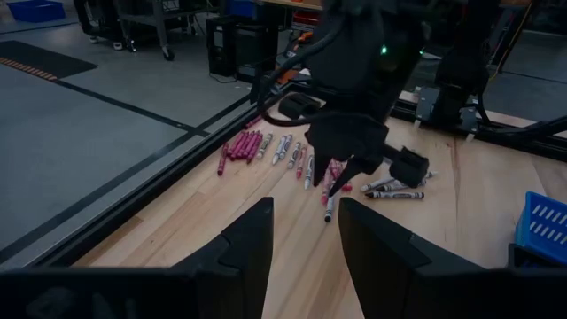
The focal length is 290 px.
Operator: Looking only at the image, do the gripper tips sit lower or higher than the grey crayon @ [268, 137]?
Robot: lower
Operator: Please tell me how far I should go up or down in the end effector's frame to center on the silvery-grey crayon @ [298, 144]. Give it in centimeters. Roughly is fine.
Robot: 9 centimetres down
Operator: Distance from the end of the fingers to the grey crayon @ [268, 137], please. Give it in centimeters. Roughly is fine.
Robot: ~43 centimetres
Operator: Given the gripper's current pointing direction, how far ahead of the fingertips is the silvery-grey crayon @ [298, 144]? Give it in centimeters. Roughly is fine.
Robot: ~40 centimetres
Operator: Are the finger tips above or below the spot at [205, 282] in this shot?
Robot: above
